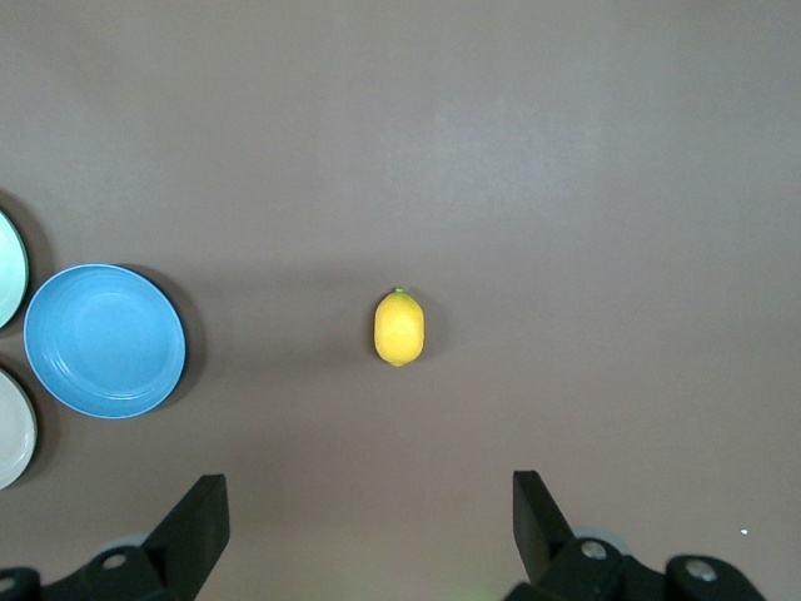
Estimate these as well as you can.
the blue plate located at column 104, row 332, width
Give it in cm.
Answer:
It measures about 19.8 centimetres.
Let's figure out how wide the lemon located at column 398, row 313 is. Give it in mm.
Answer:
Probably around 58 millimetres.
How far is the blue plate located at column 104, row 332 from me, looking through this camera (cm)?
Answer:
About 61.6 centimetres from the camera.
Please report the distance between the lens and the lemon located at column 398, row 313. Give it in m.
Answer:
Around 0.561 metres.
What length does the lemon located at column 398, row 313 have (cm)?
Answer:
I'd guess 9.3 centimetres.
